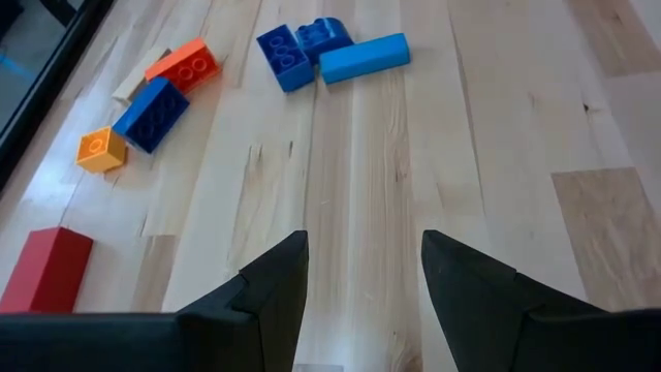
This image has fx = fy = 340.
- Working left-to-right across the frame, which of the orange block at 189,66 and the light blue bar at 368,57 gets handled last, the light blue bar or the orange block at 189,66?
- The light blue bar
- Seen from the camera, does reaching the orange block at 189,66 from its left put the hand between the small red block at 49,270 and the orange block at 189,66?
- Yes
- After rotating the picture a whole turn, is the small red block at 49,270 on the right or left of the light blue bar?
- Left
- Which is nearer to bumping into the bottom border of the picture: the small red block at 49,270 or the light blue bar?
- The small red block
